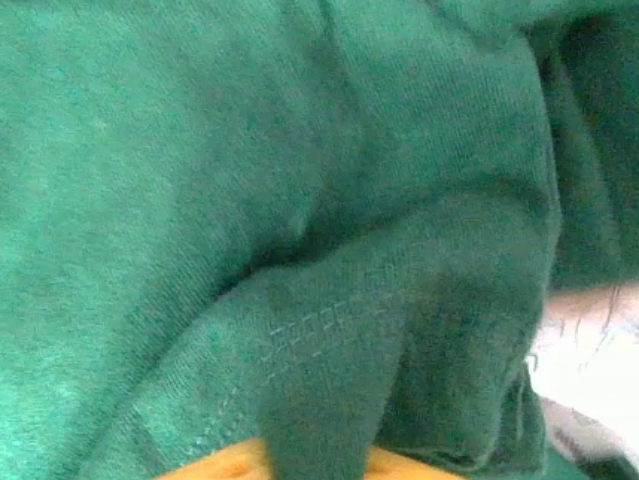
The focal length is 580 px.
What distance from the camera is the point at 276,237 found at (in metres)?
0.10

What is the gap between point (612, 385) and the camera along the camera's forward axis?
0.14m

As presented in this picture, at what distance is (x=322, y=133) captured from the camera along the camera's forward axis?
107 mm

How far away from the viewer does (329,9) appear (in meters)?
0.11

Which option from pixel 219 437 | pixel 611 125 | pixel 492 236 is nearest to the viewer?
pixel 219 437

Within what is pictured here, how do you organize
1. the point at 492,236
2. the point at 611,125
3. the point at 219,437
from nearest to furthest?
the point at 219,437 < the point at 492,236 < the point at 611,125

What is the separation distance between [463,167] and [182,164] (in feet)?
0.18

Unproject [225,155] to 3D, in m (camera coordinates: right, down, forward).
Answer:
(-0.016, -0.015, 0.100)

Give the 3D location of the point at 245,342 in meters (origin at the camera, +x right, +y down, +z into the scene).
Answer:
(-0.012, 0.016, 0.092)

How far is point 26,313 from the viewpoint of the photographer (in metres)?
0.10

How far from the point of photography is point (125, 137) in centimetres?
9.9

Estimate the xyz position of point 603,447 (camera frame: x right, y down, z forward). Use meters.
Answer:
(0.068, 0.050, 0.141)

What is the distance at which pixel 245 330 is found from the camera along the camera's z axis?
0.09 m

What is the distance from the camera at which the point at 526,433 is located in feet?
0.41

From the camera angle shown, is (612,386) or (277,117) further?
(612,386)

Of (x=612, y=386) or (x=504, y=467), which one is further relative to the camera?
(x=612, y=386)

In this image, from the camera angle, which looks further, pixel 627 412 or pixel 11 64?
pixel 627 412

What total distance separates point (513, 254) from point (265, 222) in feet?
0.15

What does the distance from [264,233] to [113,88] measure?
0.120 ft

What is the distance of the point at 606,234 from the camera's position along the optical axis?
13.7 cm

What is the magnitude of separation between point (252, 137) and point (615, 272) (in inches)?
3.68

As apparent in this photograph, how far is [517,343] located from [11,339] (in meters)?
0.09
